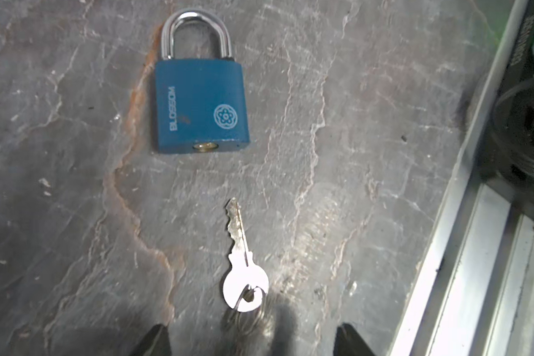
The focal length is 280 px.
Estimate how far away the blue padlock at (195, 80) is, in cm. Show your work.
True size ≈ 3.8 cm
Opposite edges: (153, 83), (243, 78)
Apparent size = √((243 − 153)² + (83 − 78)²) = 90 px
Distance from the camera = focal length × true size / apparent size = 280 × 3.8 / 90 = 11.8 cm
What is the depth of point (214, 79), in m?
0.119
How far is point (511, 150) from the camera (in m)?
0.146
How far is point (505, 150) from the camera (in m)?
0.147
